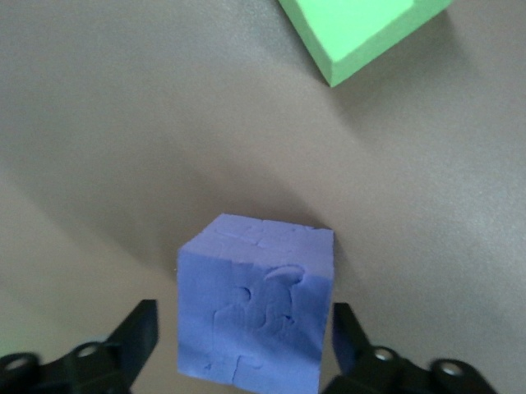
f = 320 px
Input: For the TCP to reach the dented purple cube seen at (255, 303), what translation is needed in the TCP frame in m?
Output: 0.01 meters to the right / 0.03 meters up / 0.04 meters back.
